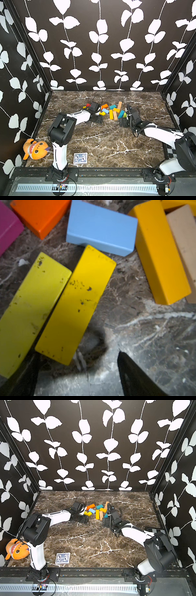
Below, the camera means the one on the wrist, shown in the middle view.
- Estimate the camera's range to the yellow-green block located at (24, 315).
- 75 mm.
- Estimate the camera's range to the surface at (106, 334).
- 112 mm.
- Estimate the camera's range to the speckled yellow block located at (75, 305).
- 88 mm.
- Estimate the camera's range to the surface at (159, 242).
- 113 mm.
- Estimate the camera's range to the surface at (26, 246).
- 85 mm.
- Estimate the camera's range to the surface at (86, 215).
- 89 mm.
